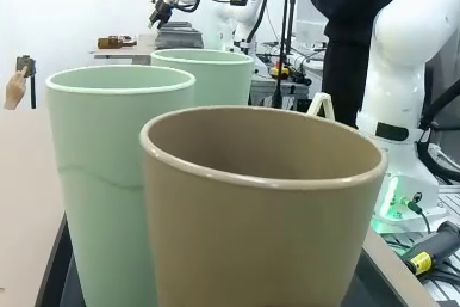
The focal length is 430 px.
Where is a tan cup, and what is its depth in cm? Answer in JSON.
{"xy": [260, 195], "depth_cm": 11.4}
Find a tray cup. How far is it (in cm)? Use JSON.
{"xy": [100, 105], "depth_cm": 19.9}
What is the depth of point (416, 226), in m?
0.723
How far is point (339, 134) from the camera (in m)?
0.172
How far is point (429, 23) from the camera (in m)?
0.576
